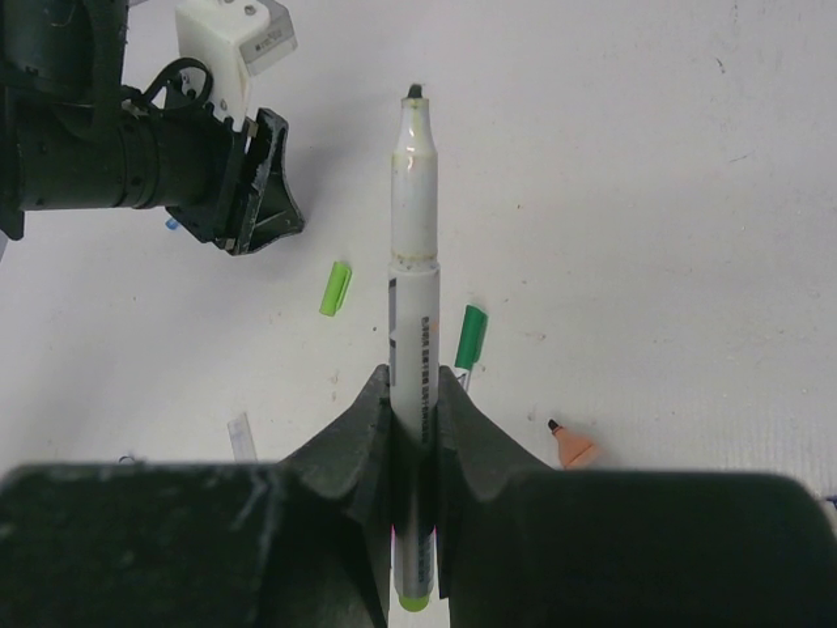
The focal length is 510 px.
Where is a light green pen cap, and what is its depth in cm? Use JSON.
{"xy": [341, 274], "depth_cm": 39.2}
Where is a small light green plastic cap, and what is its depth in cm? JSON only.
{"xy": [413, 605], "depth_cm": 12.6}
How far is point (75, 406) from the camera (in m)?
0.495
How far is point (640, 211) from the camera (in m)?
0.314
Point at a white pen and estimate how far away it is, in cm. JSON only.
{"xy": [413, 267], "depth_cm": 9.4}
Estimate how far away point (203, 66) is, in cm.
29.4
